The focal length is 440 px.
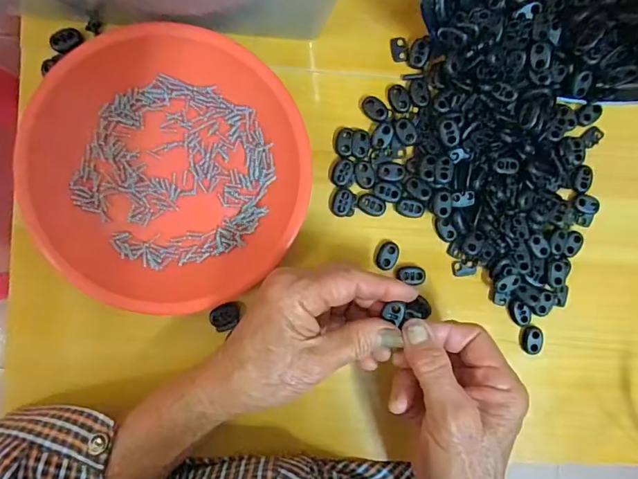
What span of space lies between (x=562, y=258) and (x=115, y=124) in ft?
1.154

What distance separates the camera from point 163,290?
1.039 feet

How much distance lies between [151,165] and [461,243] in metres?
0.238

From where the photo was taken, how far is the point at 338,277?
0.874 feet

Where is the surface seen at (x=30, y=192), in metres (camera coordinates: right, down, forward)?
(-0.195, -0.032, 0.299)

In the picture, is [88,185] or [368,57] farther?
[368,57]

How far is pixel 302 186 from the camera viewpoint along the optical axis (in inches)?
12.29

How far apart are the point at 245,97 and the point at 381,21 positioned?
12.4cm

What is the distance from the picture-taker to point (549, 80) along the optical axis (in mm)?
325

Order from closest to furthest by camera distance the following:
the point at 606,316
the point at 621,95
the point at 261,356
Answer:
the point at 261,356 → the point at 621,95 → the point at 606,316

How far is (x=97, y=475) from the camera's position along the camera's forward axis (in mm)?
275

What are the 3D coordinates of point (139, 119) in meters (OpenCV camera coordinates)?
(-0.131, -0.088, 0.324)

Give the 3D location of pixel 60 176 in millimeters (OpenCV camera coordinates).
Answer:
(-182, -44, 312)

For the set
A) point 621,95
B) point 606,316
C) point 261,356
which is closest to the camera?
point 261,356

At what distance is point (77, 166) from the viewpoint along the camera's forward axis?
0.318 metres

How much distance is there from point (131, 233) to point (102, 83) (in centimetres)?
10.8

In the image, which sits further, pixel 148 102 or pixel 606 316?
pixel 606 316

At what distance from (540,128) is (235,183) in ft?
0.754

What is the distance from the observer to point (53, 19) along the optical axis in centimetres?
31.8

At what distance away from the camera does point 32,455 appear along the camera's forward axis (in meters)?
0.272

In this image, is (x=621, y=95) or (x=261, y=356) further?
(x=621, y=95)

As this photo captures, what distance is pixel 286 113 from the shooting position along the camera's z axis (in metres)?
0.311

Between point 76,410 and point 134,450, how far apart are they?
0.051 m
